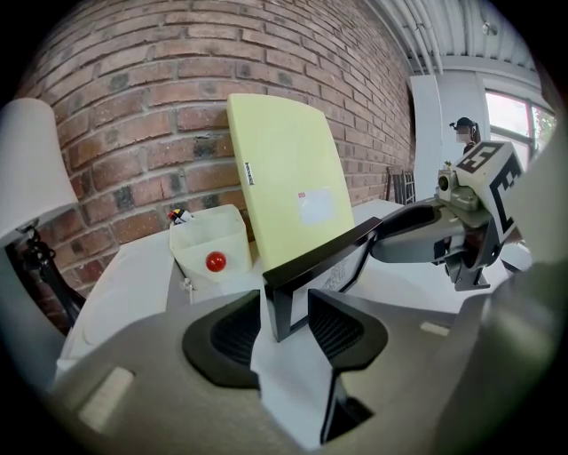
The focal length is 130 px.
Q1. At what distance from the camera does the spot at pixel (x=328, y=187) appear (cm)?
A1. 26.0

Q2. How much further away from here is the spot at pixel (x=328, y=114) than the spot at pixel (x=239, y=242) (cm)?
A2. 12.7

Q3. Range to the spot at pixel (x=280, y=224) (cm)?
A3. 20.7

